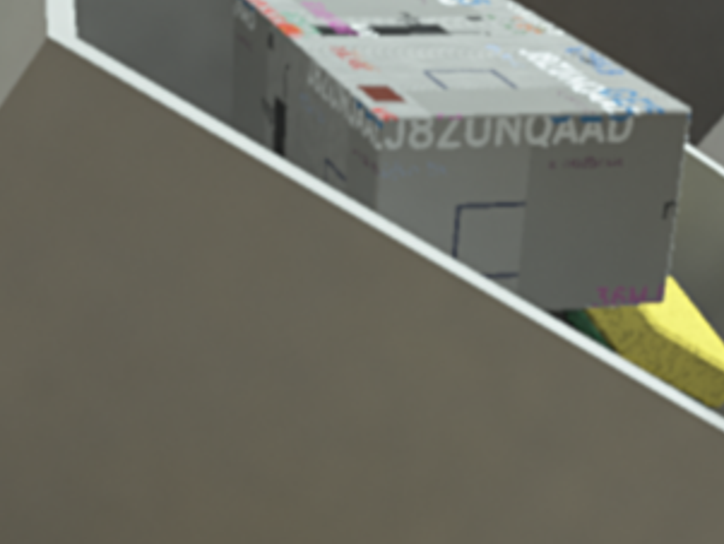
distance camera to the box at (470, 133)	52.1cm
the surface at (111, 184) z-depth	44.3cm
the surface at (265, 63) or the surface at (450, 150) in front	the surface at (450, 150)
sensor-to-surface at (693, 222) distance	78.1cm
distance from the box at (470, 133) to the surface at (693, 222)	28.2cm
